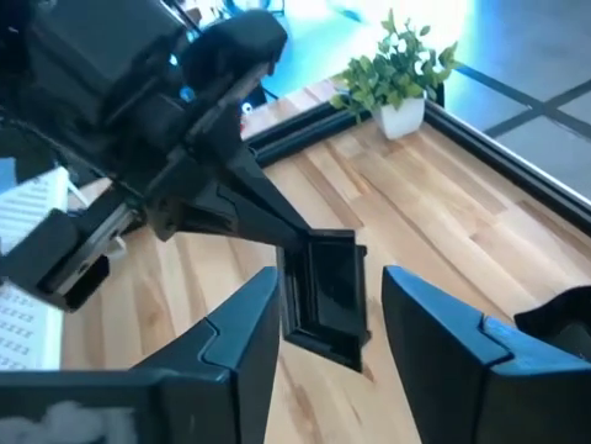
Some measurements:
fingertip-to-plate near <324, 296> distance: 9.9cm
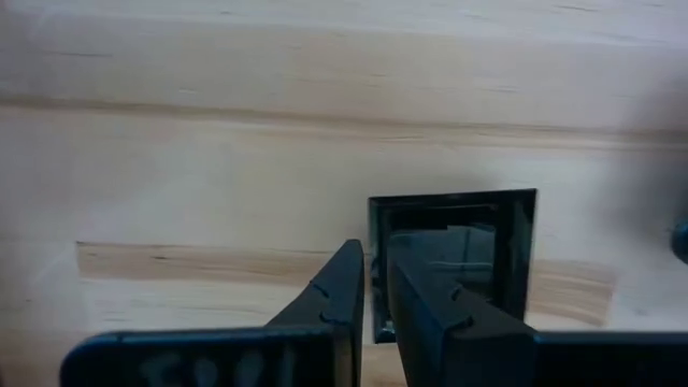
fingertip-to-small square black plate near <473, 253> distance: 4.6cm
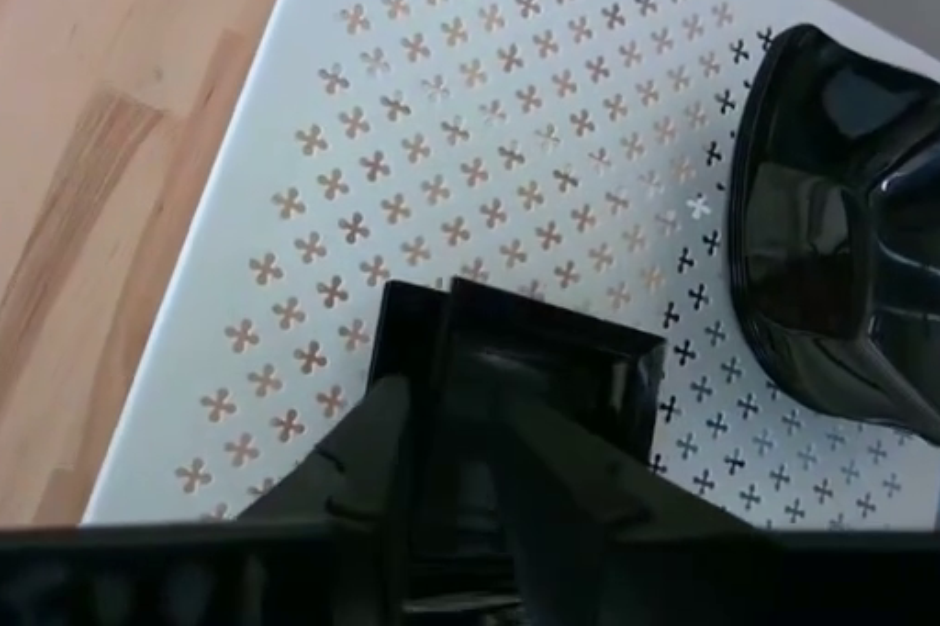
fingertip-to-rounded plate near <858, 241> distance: 10.7cm
